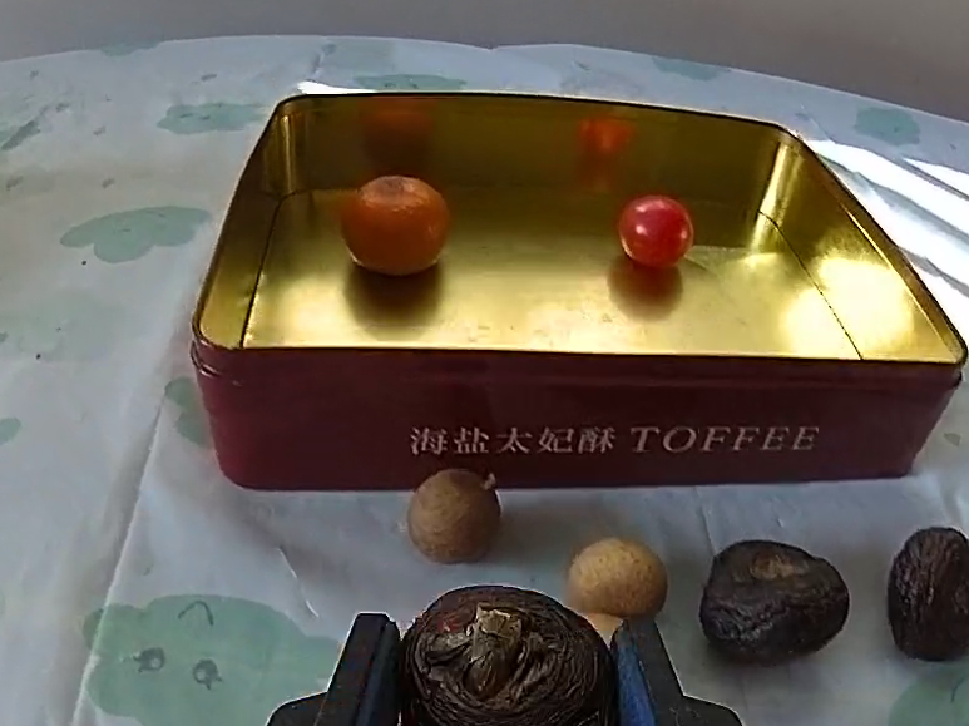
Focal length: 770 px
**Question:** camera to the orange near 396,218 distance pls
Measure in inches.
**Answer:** The estimated depth of the orange near 396,218 from the camera is 10.8 in.

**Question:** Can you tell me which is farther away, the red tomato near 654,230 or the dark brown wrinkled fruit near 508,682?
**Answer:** Out of the red tomato near 654,230 and the dark brown wrinkled fruit near 508,682, the one further from the camera is the red tomato.

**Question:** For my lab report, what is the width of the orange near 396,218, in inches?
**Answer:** The physical width of the orange near 396,218 comes out to 1.6 in.

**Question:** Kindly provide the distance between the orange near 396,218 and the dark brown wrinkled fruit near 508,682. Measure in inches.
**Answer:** The estimated distance from the dark brown wrinkled fruit near 508,682 to the orange near 396,218 is 8.2 in.

